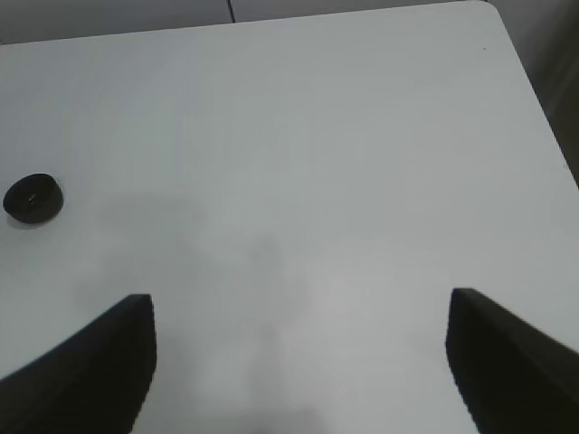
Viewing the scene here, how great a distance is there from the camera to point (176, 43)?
0.568 meters

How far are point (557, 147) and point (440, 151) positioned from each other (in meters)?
0.110

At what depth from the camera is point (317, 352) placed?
13.55 inches

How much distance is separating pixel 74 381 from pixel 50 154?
1.494ft

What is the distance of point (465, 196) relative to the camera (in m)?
0.414

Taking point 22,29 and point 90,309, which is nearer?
point 90,309

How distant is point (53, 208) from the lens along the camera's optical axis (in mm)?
427

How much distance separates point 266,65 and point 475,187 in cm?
27.3

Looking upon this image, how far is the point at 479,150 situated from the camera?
0.444 metres

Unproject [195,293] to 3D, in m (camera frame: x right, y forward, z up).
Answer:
(-0.078, 0.378, -0.077)

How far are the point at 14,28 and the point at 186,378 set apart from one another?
0.588m

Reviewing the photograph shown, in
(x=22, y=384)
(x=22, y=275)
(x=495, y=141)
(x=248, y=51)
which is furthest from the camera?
(x=248, y=51)

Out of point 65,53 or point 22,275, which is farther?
point 65,53

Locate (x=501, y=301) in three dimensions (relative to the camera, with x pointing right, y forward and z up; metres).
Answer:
(0.166, 0.357, -0.078)

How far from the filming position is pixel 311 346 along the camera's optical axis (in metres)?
0.347

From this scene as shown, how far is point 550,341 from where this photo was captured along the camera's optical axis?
8.9 centimetres

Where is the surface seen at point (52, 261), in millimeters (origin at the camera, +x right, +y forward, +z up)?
(-209, 403, -53)

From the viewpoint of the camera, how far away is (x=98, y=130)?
491 millimetres

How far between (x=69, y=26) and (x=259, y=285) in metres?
0.512

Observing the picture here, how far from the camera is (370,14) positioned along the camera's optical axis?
0.578 meters

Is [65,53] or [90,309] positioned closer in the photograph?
[90,309]

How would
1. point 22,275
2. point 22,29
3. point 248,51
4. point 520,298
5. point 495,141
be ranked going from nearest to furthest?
point 520,298
point 22,275
point 495,141
point 248,51
point 22,29

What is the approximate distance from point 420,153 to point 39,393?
1.368 ft
